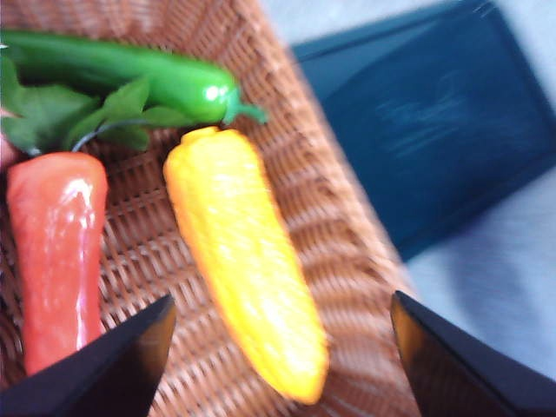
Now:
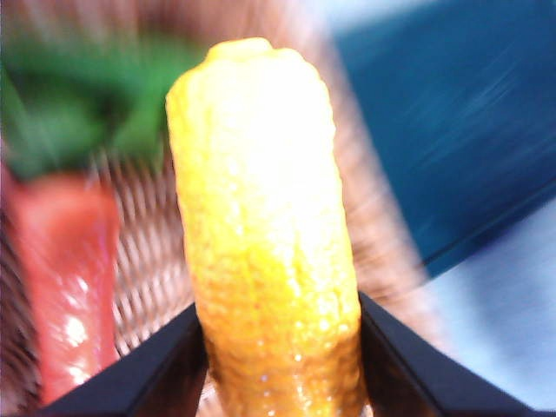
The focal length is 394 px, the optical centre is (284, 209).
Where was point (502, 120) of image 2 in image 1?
[482, 116]
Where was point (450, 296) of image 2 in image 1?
[435, 282]
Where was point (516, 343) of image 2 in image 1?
[500, 330]
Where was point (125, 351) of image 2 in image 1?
[114, 324]
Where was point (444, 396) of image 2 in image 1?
on the gripper
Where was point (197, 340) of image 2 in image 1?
on the gripper
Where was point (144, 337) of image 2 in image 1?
[134, 310]
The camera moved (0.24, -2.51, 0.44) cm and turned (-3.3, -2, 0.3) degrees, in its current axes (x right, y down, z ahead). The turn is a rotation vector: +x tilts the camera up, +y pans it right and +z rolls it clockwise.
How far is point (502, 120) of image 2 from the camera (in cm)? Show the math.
Same point in image 1: (482, 116)
Lens distortion: small
Without the rotation = (482, 116) rotated by (3.3, 2, -0.3) degrees = (502, 89)
Parallax in y = 89 - 120 = -31 px
Pixels from centre = 89 - 209 = -120 px
Depth = (focal length · move down - pixels from centre · move ahead) / parallax = (394 · (-2.51) - (-120) · 0.44) / (-31) = (-988.94 - (-52.8)) / (-31) = -936.14 / (-31) = 30.2 cm
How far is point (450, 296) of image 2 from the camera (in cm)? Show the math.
Same point in image 1: (435, 282)
Lens distortion: small
Without the rotation = (435, 282) rotated by (3.3, 2, -0.3) degrees = (450, 259)
Parallax in y = 259 - 296 = -37 px
Pixels from centre = 259 - 209 = 50 px
Depth = (focal length · move down - pixels from centre · move ahead) / parallax = (394 · (-2.51) - 50 · 0.44) / (-37) = (-988.94 - 22) / (-37) = -1010.94 / (-37) = 27.3 cm
